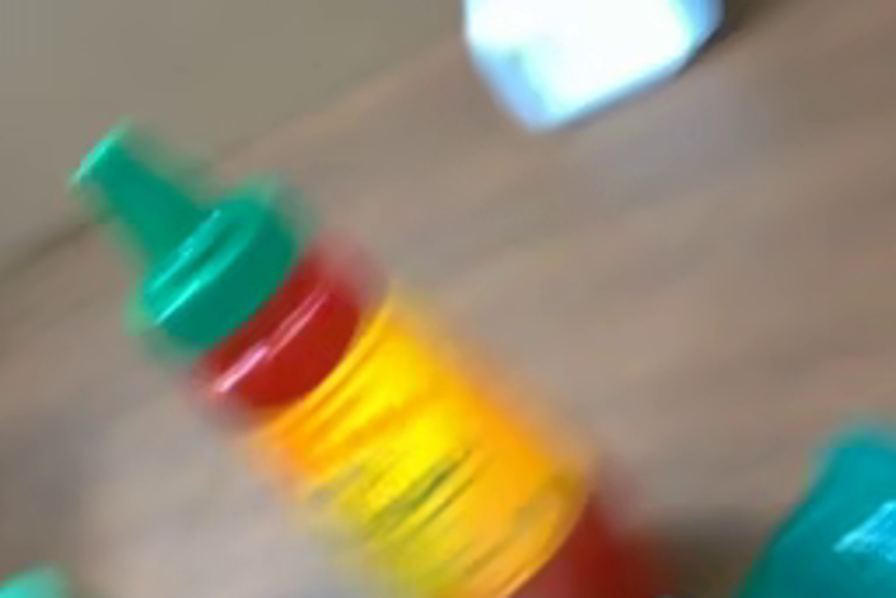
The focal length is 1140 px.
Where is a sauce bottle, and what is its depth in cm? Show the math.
Pixel: (428, 473)
Edges: (278, 481), (424, 319)
Size in pixels = √((424 - 278)² + (481 - 319)²) = 218 px
Real size ≈ 4.9 cm
Distance = focal length × real size / size in pixels = 1140 × 4.9 / 218 = 25.6 cm
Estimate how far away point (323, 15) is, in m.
0.709
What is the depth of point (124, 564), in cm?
48.3
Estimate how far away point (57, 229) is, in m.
0.902
